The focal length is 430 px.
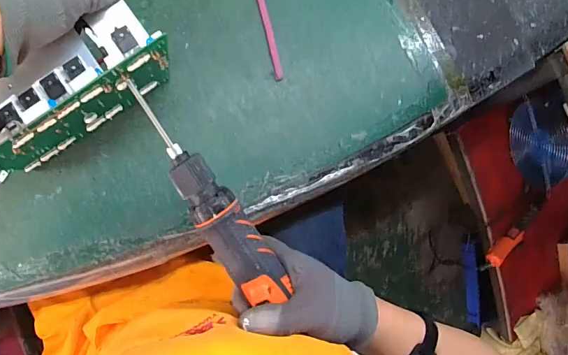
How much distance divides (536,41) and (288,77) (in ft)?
1.353

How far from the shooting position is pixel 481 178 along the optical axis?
0.973 metres

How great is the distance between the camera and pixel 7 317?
2.362ft

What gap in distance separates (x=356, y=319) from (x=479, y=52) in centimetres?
38.7

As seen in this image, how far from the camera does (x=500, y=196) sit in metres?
0.971

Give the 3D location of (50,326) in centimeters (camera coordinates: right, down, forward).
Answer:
(-30.0, 22.8, 51.9)

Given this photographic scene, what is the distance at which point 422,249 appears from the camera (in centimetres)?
128.1

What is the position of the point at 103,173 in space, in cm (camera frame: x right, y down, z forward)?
(-19.3, -0.1, 43.6)

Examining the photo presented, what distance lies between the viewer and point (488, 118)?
3.179ft

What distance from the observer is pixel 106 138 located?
1.439ft

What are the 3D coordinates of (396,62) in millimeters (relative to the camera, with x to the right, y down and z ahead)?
(143, -128, 502)

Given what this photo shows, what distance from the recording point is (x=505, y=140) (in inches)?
38.11

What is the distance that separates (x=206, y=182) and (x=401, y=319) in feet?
0.728

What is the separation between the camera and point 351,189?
4.136 ft

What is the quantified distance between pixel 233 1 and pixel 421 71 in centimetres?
24.9

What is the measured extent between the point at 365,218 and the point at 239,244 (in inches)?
38.34

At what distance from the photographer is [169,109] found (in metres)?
0.457
